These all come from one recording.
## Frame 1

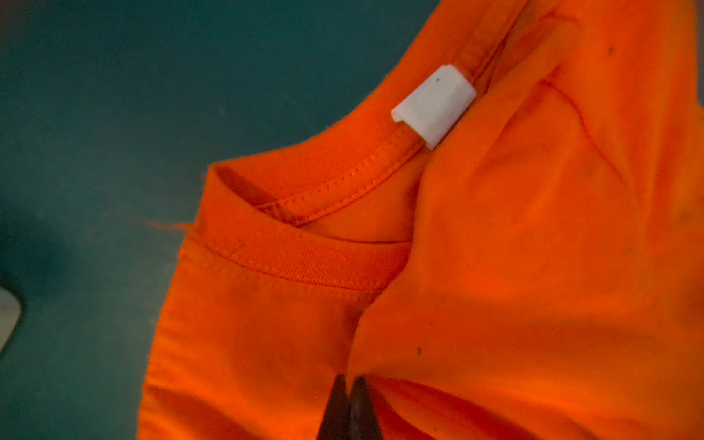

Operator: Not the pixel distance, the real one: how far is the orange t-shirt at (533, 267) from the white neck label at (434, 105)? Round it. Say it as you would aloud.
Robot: Three inches.
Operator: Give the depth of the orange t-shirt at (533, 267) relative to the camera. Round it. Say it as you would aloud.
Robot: Four inches.
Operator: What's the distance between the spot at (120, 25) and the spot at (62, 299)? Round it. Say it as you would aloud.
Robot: Four inches.
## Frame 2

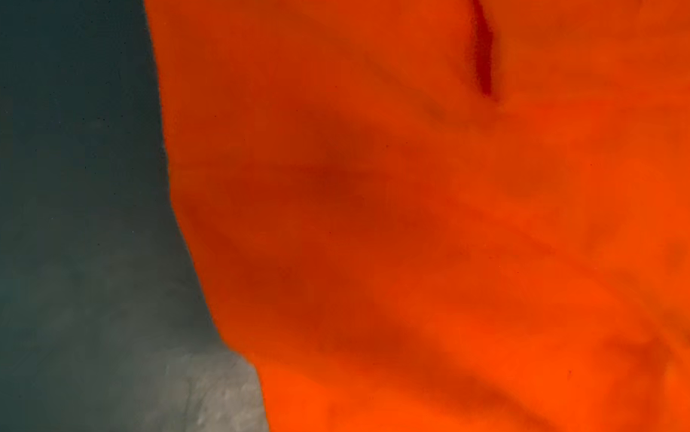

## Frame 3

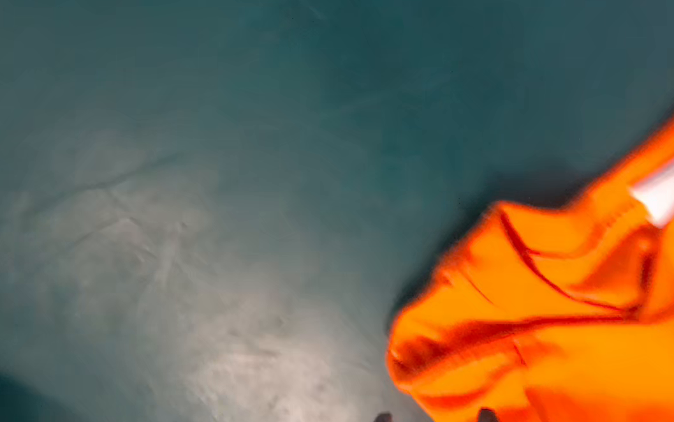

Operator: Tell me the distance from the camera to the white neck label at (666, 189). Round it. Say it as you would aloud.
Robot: Six inches.
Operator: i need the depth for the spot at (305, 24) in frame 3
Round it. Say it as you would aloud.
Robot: Six inches.
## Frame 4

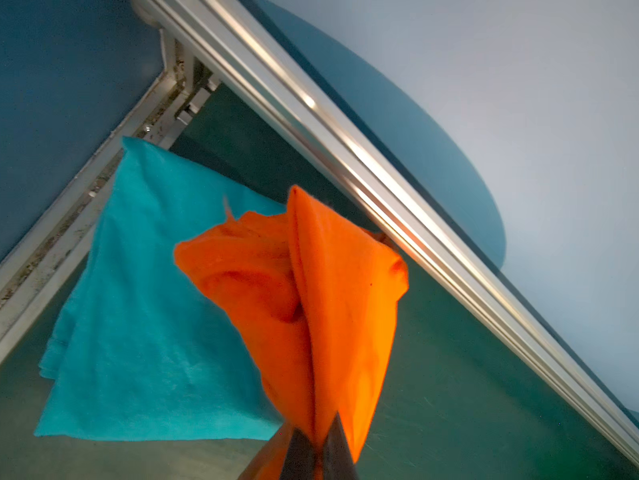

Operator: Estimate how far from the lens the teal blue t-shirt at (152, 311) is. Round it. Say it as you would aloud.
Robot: Eight inches.
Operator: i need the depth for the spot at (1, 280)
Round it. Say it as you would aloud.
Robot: Eight inches.
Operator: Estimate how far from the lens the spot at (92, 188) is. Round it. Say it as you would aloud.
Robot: Nine inches.
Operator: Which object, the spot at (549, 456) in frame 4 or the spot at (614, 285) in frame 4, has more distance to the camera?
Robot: The spot at (549, 456) in frame 4.
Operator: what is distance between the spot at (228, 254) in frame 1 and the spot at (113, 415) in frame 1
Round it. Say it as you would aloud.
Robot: Three inches.
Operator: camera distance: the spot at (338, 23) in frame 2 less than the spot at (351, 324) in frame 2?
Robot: Yep.
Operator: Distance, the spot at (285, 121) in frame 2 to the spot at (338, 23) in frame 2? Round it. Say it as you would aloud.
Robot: One inch.
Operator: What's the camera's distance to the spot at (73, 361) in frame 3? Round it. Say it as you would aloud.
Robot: Seven inches.
